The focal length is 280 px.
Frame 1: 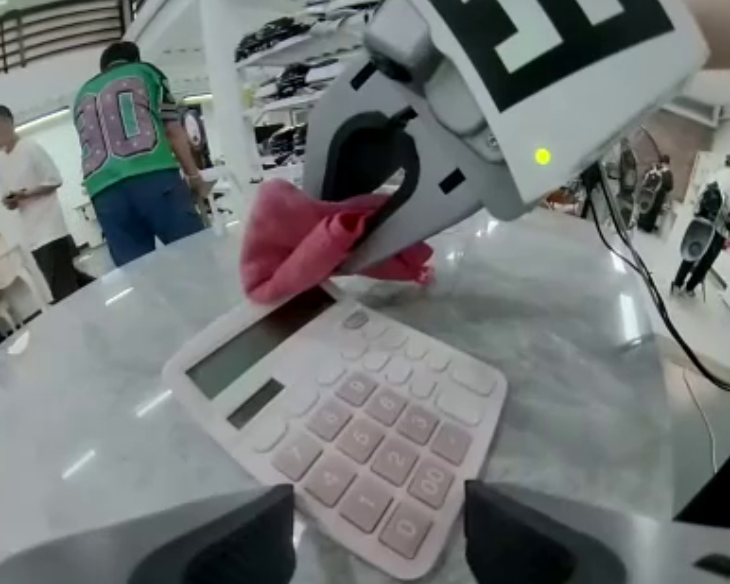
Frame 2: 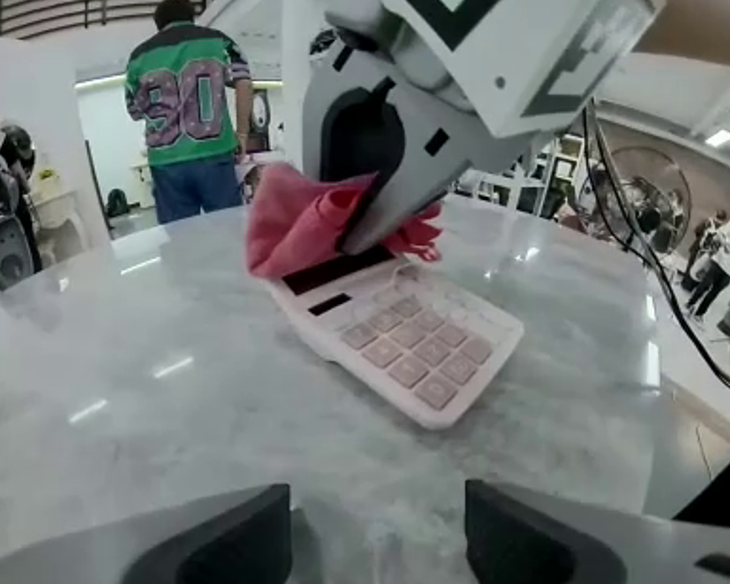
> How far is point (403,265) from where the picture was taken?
0.226 m
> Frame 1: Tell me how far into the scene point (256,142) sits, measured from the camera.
2.563 m
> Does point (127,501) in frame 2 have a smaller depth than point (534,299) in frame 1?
yep
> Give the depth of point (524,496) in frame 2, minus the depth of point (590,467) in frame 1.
-0.039 m
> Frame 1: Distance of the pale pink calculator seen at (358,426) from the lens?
0.113 m
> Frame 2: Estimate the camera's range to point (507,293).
0.260 m
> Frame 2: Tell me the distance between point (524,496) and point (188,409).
0.157 m
